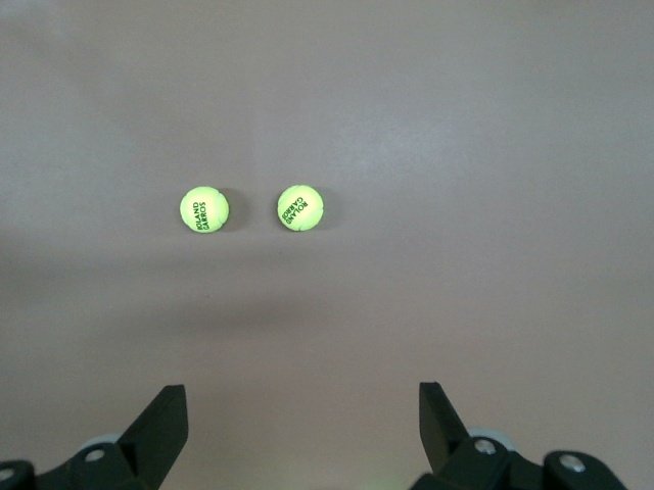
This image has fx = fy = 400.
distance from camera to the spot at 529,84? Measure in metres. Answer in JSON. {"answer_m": 0.603}
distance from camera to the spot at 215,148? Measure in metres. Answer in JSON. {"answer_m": 0.611}
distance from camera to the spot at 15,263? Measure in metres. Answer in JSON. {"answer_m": 0.633}
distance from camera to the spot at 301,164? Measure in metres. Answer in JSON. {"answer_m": 0.617}
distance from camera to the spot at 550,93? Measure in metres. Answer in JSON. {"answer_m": 0.605}
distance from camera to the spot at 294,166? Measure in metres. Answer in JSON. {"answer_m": 0.617}
